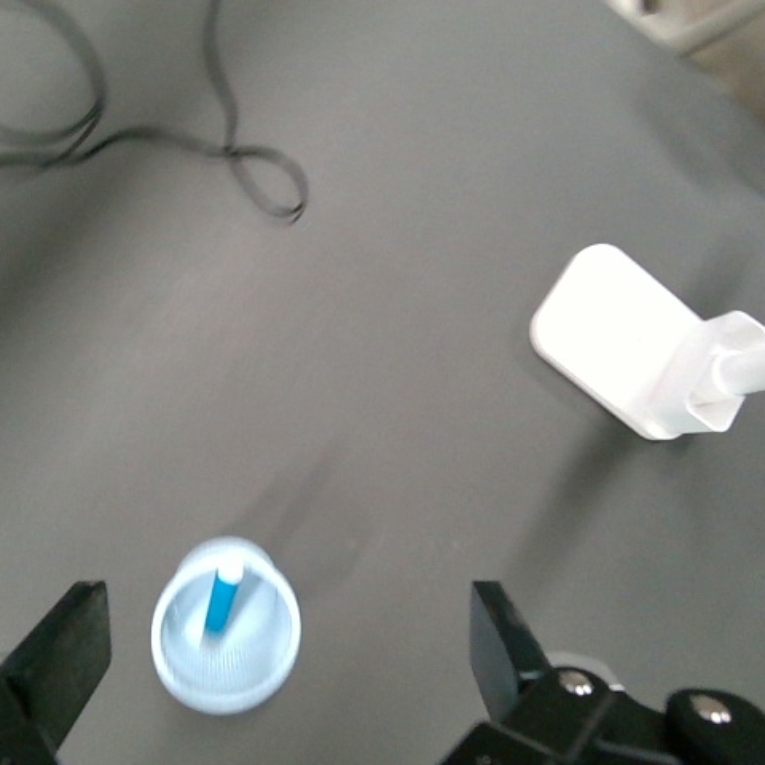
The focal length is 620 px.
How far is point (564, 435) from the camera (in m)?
0.536
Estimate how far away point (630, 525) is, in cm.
53.9
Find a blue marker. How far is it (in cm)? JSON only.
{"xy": [225, 601], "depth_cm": 39.1}
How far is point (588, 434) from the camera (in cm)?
54.0
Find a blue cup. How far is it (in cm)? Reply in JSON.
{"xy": [266, 663], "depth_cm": 40.0}
